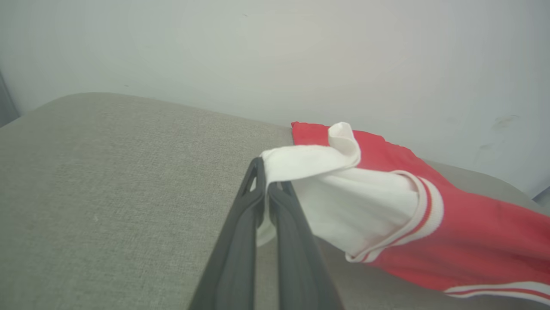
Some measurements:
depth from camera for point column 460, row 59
Roughly 20.0 inches from the viewpoint.
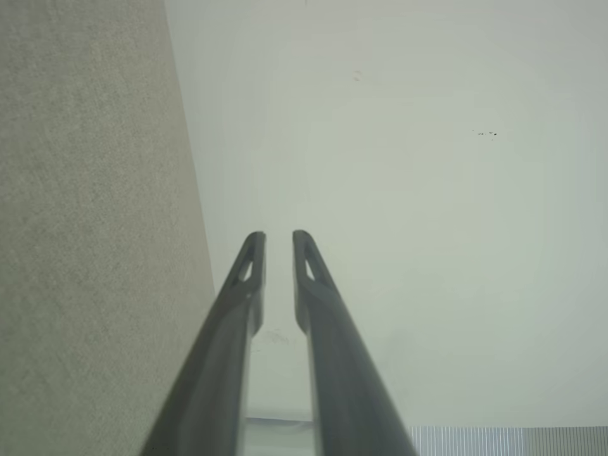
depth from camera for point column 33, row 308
Roughly 5.8 inches from the viewpoint.
